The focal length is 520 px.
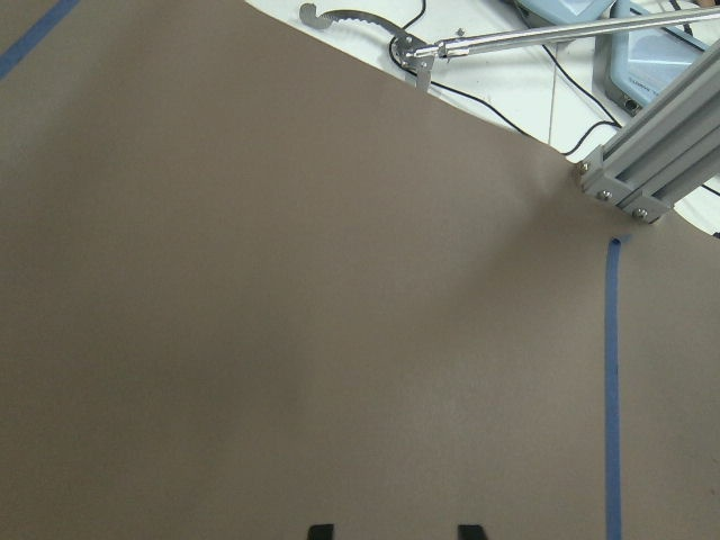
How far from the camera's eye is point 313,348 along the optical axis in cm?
27.1

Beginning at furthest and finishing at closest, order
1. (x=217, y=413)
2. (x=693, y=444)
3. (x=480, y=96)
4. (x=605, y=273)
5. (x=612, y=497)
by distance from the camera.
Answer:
(x=480, y=96) → (x=605, y=273) → (x=693, y=444) → (x=612, y=497) → (x=217, y=413)

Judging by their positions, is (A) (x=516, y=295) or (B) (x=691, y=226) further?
(B) (x=691, y=226)

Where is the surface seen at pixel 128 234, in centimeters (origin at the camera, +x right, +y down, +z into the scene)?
(-11.8, -2.0, 26.6)

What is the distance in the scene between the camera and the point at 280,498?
23.3 cm

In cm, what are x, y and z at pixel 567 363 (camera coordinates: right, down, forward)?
(12.8, 5.6, 32.3)

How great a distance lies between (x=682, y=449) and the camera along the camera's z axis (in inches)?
12.68

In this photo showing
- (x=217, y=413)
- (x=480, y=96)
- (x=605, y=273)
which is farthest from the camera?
(x=480, y=96)

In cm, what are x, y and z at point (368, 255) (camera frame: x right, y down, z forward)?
(0.5, -1.0, 31.1)

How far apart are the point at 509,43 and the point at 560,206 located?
0.297m

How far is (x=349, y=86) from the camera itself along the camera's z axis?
1.221 ft

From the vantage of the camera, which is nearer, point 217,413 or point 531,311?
point 217,413

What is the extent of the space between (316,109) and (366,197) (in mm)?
73

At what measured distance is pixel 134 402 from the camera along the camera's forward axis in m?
0.231

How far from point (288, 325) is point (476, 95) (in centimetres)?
42.4

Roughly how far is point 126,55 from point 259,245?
0.149 m

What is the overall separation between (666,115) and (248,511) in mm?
333

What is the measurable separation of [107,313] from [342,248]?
0.423 ft

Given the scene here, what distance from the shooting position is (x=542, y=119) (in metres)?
0.611

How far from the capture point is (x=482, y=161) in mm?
384

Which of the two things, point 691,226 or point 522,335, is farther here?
point 691,226

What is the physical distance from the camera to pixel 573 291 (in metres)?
0.353

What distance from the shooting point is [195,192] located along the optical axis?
0.291 m
